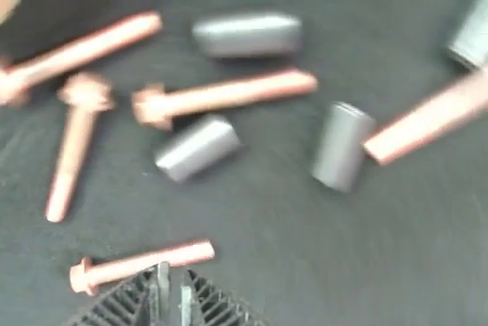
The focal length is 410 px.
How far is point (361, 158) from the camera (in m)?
0.19
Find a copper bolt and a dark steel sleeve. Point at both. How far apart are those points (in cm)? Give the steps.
Copper bolt: at (4, 85), depth ≈ 16.3 cm
Dark steel sleeve: at (268, 33), depth ≈ 16.1 cm
Gap across the image ≈ 10.6 cm
Depth gap = 16.3 − 16.1 = 0.2 cm
Distance = √(gap across the image² + depth gap²) = √(10.6² + 0.2²) = 10.6 cm
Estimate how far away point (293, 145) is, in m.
0.19
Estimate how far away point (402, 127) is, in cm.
17.9
